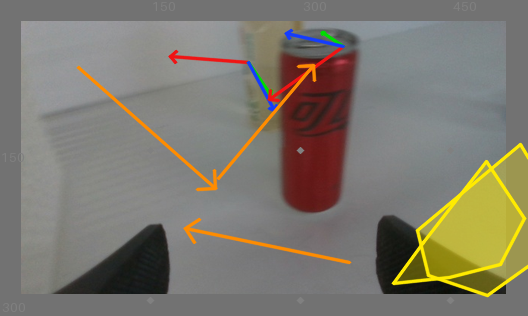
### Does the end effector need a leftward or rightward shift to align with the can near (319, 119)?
right

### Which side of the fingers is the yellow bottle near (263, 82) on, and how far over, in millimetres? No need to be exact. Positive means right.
-4

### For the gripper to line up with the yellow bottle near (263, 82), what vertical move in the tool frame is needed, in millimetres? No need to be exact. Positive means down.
-12

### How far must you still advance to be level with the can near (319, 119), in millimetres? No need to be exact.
133

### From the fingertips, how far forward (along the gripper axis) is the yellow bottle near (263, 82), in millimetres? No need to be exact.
293

